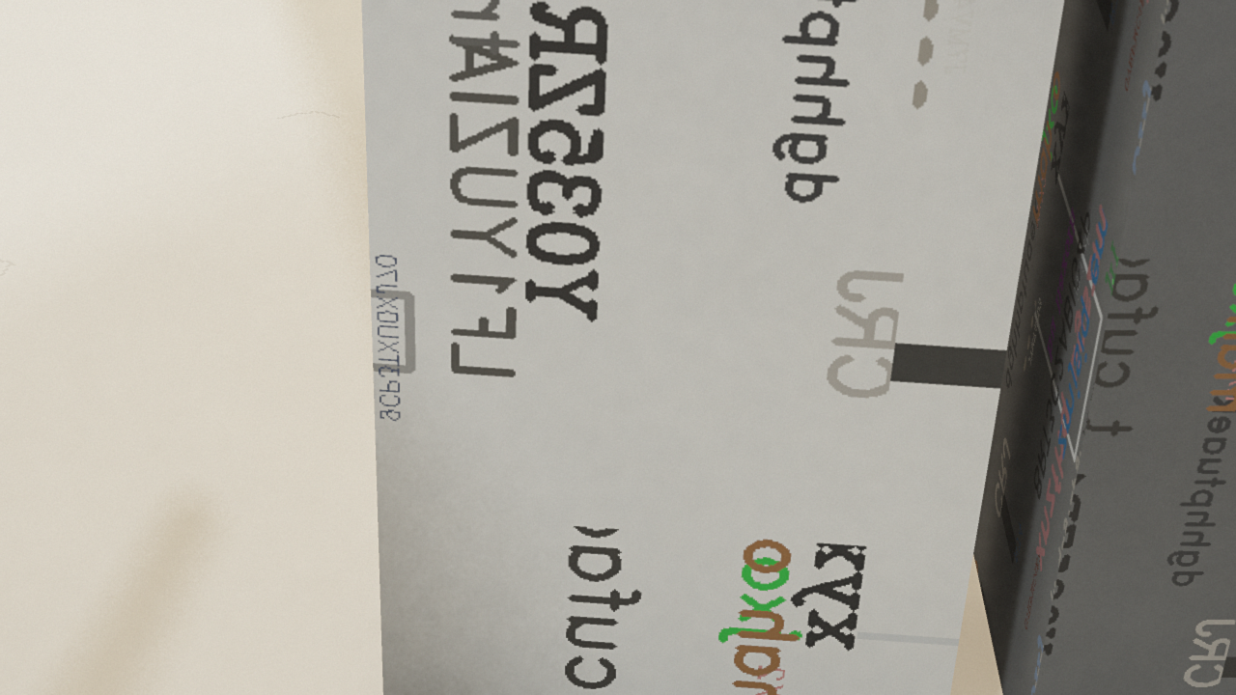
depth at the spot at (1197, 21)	329 millimeters
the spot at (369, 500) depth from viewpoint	466 millimeters
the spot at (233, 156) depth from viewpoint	557 millimeters
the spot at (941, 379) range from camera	374 millimeters
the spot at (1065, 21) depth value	387 millimeters
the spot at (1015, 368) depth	423 millimeters
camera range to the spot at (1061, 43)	390 millimeters
